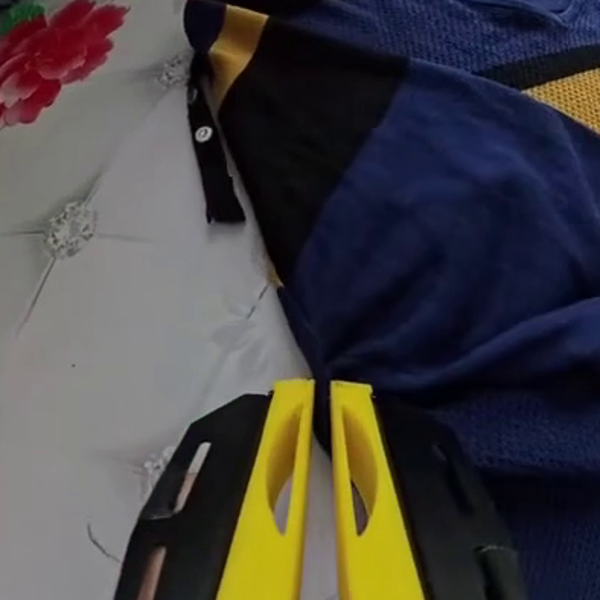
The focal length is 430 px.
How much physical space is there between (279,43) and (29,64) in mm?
253

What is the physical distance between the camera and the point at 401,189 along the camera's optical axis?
9.94 inches

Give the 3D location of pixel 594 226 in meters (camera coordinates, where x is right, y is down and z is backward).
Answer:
(0.190, -0.057, -0.242)

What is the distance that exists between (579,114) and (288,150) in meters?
0.227

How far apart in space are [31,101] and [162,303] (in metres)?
0.250

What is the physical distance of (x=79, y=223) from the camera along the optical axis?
0.277 metres

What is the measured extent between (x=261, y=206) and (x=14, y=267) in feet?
0.597

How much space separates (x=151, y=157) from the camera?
28.9 centimetres

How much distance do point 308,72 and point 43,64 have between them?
0.846ft

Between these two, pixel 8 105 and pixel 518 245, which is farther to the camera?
pixel 8 105

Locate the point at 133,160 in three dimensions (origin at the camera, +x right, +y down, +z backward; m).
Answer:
(-0.117, -0.101, -0.290)

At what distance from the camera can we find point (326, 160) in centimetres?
26.3

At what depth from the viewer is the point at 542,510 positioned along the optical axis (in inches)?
7.63

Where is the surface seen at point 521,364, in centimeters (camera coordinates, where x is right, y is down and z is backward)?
(12.1, 3.2, -21.3)

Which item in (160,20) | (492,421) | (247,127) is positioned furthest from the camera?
(160,20)

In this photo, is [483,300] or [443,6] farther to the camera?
[443,6]

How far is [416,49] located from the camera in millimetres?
303

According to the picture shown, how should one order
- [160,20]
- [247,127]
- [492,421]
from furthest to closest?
1. [160,20]
2. [247,127]
3. [492,421]

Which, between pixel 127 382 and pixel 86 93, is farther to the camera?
pixel 86 93

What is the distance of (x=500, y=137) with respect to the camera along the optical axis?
0.873 feet

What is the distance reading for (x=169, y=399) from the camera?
236 millimetres

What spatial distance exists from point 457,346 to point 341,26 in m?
0.268

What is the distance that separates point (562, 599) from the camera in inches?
6.90
